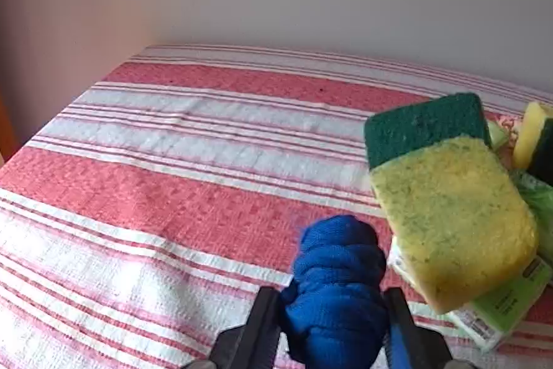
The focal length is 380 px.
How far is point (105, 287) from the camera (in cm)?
16.6
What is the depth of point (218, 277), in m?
0.178
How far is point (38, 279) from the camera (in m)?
0.163
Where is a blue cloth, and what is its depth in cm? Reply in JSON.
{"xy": [334, 326], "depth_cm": 9.4}
